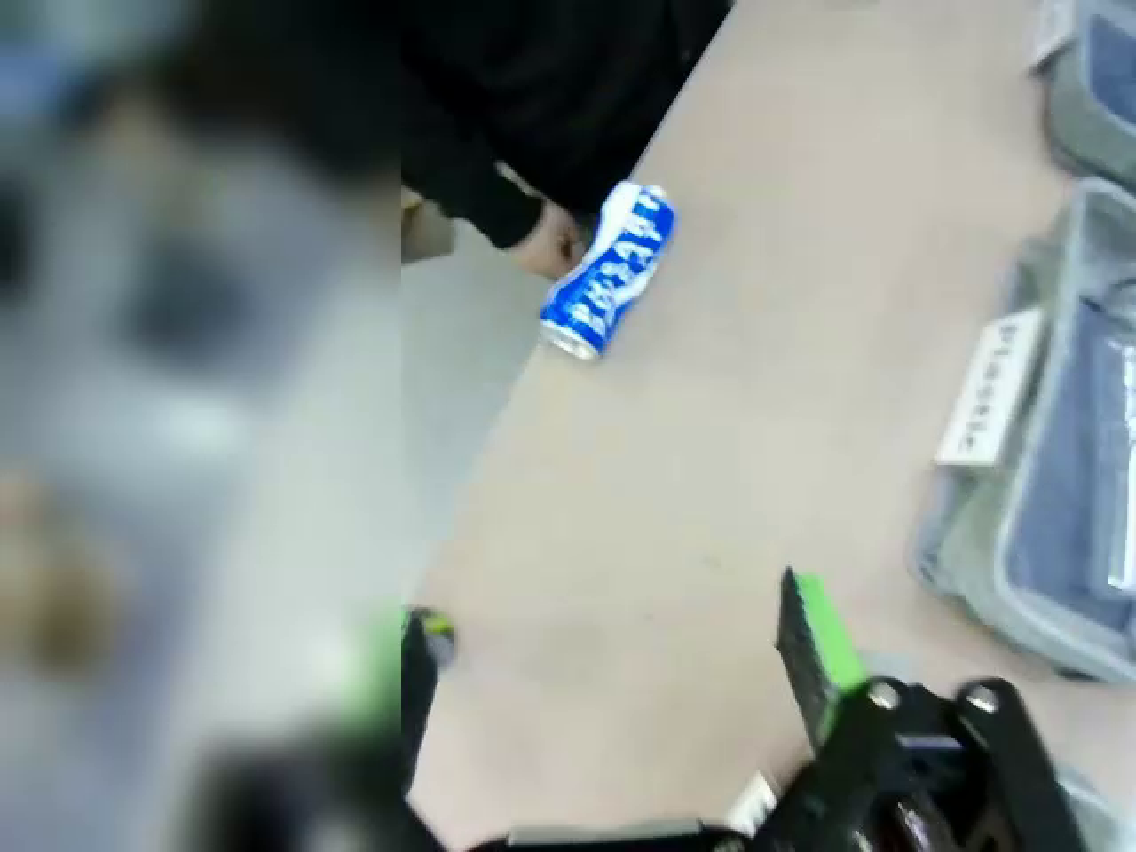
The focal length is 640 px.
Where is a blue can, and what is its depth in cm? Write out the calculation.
Location: (607, 272)
Edge pixels: (587, 254), (644, 289)
Span in the image = sqrt((644 - 587)^2 + (289 - 254)^2) = 67 px
Physical span ≈ 5.0 cm
Distance = focal length * physical span / span in the image = 640 * 5.0 / 67 = 47.8 cm
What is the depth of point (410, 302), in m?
1.618
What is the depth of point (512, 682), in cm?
45.0
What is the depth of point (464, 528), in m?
0.483
